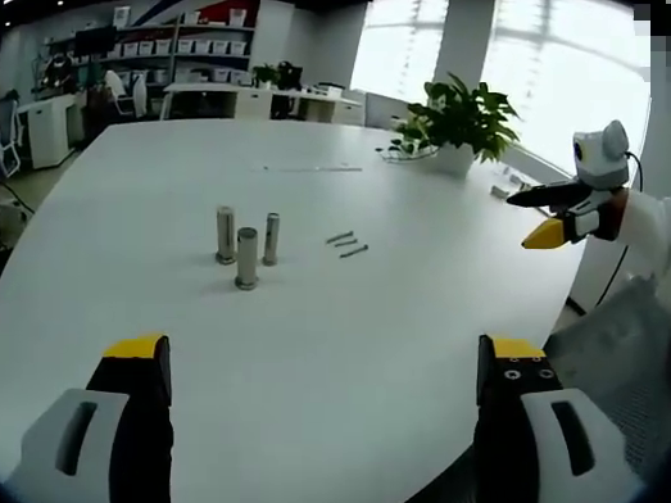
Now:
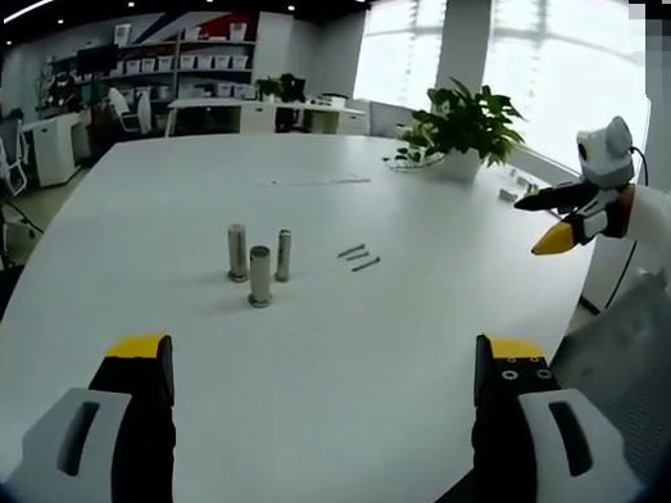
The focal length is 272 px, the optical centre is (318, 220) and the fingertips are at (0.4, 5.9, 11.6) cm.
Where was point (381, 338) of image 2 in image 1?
[368, 325]
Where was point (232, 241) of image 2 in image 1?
[221, 223]
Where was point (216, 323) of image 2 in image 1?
[203, 305]
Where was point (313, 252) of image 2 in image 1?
[302, 237]
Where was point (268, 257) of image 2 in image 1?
[256, 239]
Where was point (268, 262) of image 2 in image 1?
[255, 244]
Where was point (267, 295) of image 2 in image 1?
[253, 278]
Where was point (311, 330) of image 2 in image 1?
[297, 314]
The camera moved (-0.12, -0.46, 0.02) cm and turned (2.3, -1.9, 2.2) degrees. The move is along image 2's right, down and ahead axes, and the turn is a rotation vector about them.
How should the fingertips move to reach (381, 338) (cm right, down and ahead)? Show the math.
Same point in image 1: (368, 325)
Lens distortion: small
With the camera's turn undone = (368, 325) rotated by (-2.3, 1.9, -2.2) degrees = (383, 336)
Parallax in x = 383 - 381 = 2 px, too small to triangulate
Estimated depth: about 25.1 cm
Right of the camera: about 6.3 cm
Down from the camera: about 11.8 cm
From the fingertips = (right, down, depth) - fingertips = (6.3, 11.8, 25.1) - (0.4, 5.9, 11.6) = (5.9, 5.9, 13.5) cm
If I closed now, would that point be between the fingertips? no
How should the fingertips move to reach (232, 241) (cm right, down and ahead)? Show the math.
Same point in image 1: (221, 223)
Lens distortion: small
With the camera's turn undone = (221, 223) rotated by (-2.3, 1.9, -2.2) degrees = (231, 237)
Parallax in y = 237 - 241 = -4 px, too small to triangulate
Estimated depth: about 27.9 cm
Right of the camera: about -9.2 cm
Down from the camera: about 2.2 cm
From the fingertips = (right, down, depth) - fingertips = (-9.2, 2.2, 27.9) - (0.4, 5.9, 11.6) = (-9.6, -3.7, 16.3) cm
If I closed now, would that point be between the fingertips? no
